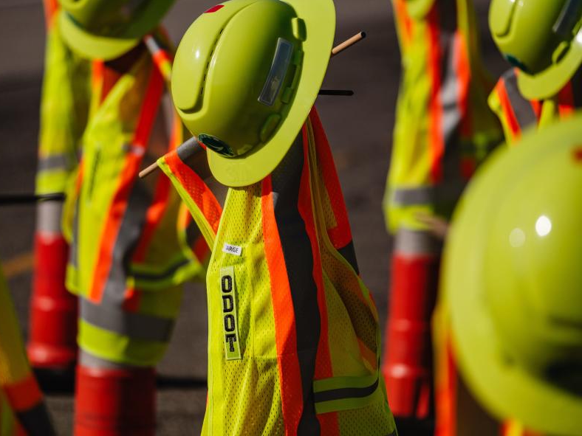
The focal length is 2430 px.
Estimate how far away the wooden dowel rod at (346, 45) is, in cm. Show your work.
Edge pixels: (330, 53), (365, 32)
Physical size ≈ 11.5 cm
Size in pixels = sqrt((365 - 330)^2 + (53 - 32)^2) = 41 px
Distance from the camera = focal length * physical size / size in pixels = 2430 * 11.5 / 41 = 681.6 cm
